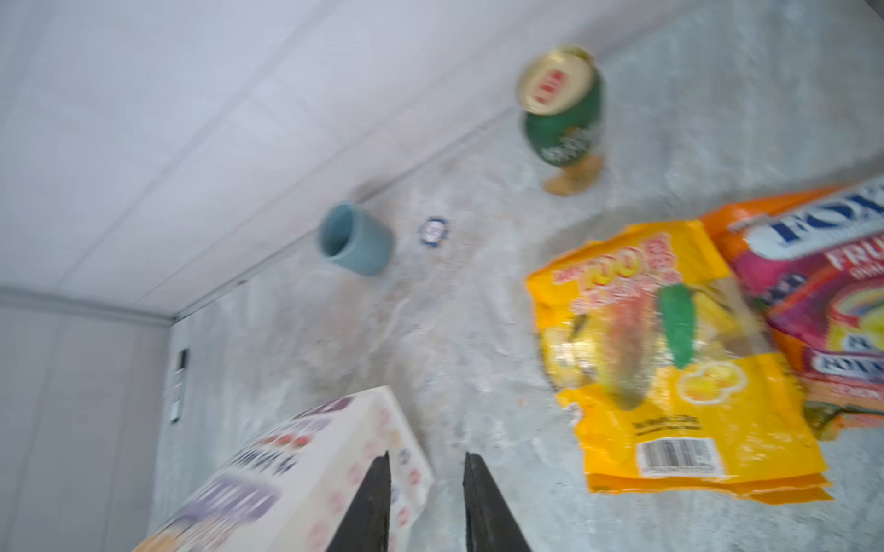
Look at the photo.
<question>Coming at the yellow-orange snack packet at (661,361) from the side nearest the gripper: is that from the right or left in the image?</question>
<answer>Left.</answer>
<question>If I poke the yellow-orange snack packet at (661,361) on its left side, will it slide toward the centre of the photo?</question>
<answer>No.</answer>
